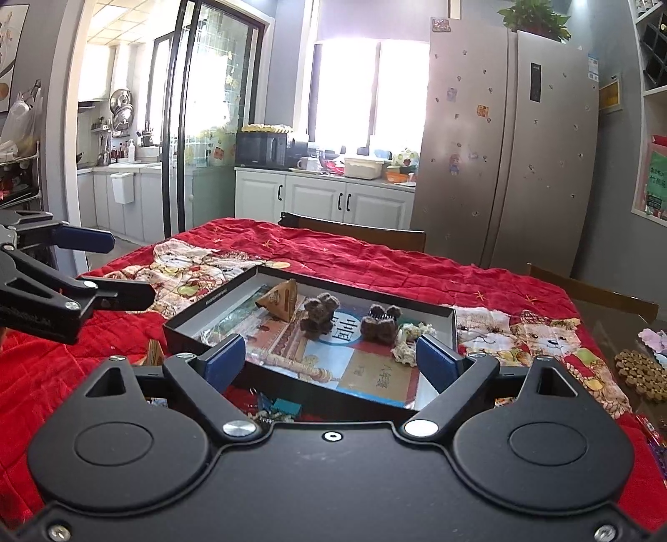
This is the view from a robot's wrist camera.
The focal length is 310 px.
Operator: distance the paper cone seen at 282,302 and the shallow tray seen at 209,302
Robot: approx. 101 mm
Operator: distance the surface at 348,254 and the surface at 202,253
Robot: approx. 318 mm
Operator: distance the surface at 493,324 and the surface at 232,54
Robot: approx. 2599 mm
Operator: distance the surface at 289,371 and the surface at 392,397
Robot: approx. 114 mm
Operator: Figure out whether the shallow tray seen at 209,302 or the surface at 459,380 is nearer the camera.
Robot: the surface at 459,380
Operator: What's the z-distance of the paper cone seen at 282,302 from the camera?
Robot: approx. 413 mm
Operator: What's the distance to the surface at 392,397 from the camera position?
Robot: approx. 296 mm
